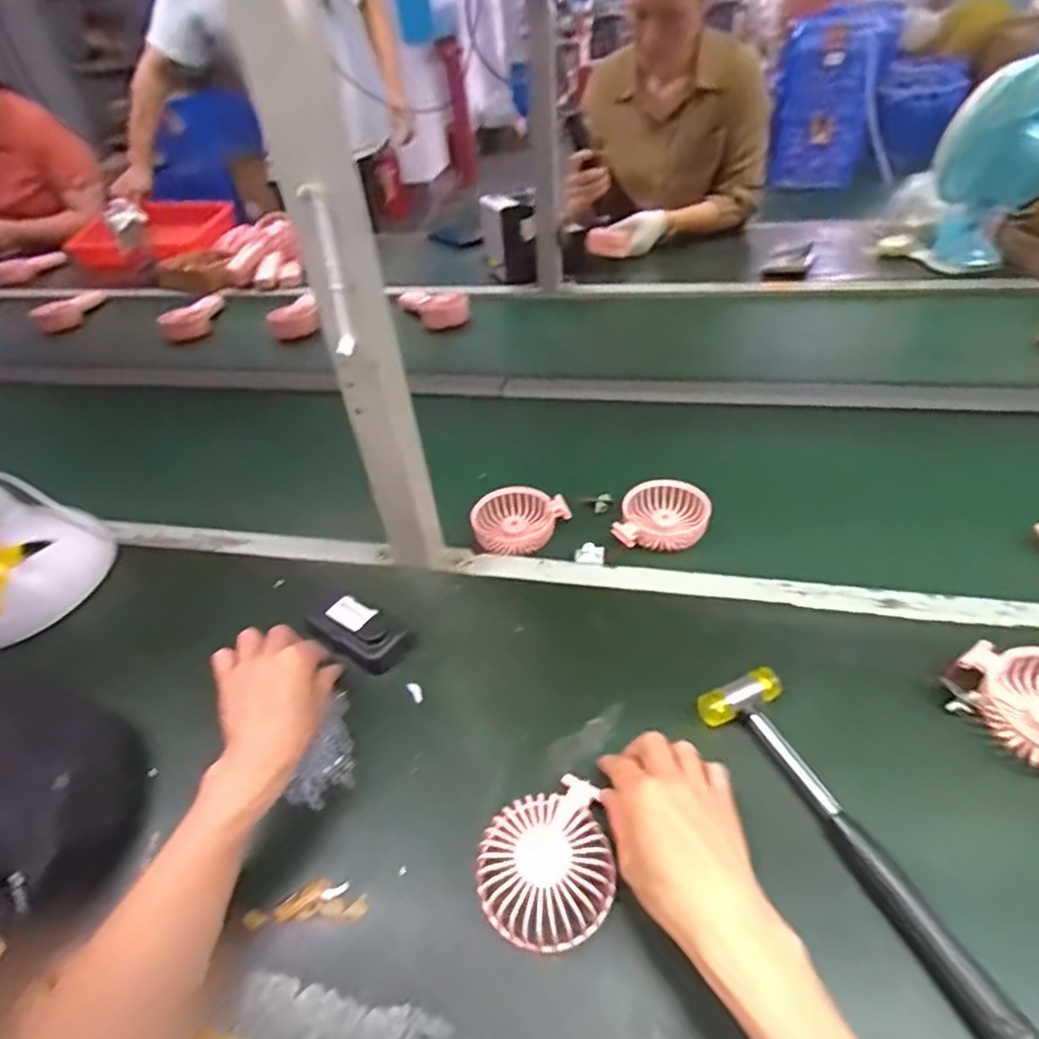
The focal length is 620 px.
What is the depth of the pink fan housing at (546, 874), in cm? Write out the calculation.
Endpoints: (565, 775), (565, 951)
True span ≈ 11.4 cm
Span in pixels = 951 - 775 = 176 px
Distance = focal length · true span / span in pixels = 620 · 11.4 / 176 = 40.2 cm
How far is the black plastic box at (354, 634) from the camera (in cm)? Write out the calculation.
Endpoints: (323, 609), (400, 660)
True span ≈ 8.4 cm
Span in pixels = √((400 - 323)² + (660 - 609)²) = 92 px
Distance = focal length · true span / span in pixels = 620 · 8.4 / 92 = 56.6 cm
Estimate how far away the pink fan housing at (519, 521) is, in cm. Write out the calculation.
Endpoints: (468, 517), (571, 517)
True span ≈ 11.4 cm
Span in pixels = 571 - 468 = 103 px
Distance = focal length · true span / span in pixels = 620 · 11.4 / 103 = 68.6 cm
